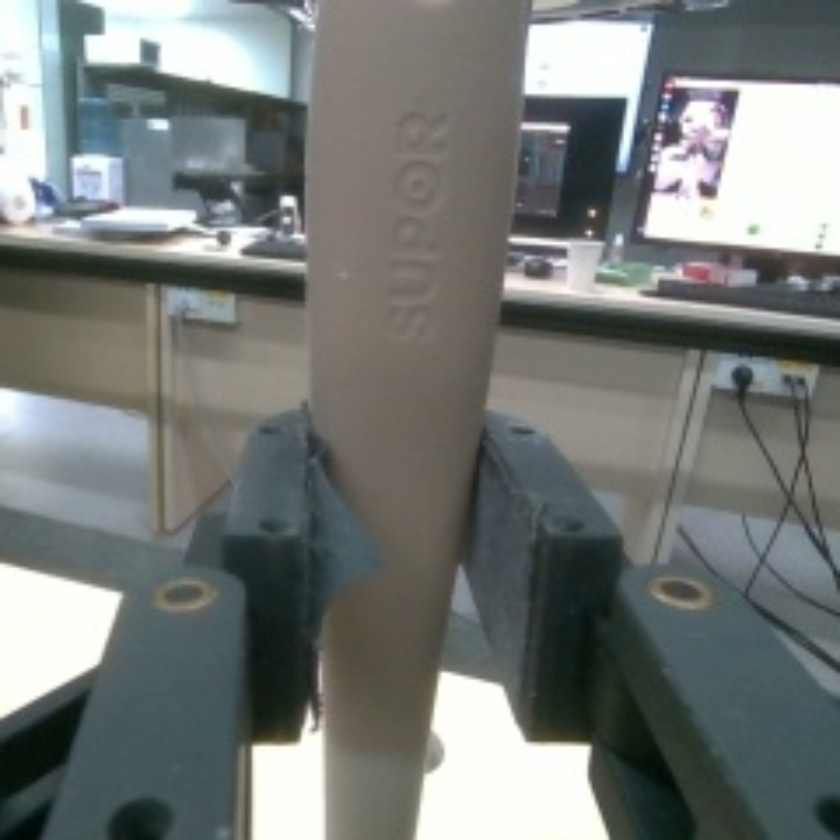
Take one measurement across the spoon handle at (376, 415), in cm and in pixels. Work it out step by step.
Real size ≈ 2.1 cm
Opposite edges: (312, 410), (479, 424)
Size in the image = sqrt((479 - 312)^2 + (424 - 410)^2) = 168 px
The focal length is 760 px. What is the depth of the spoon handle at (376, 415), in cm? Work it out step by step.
Distance from the camera = focal length * real size / size in the image = 760 * 2.1 / 168 = 9.5 cm
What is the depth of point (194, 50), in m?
3.687
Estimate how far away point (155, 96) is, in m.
3.703
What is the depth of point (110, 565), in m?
1.771
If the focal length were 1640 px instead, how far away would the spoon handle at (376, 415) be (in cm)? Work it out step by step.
Distance from the camera = focal length * real size / size in the image = 1640 * 2.1 / 168 = 20.5 cm
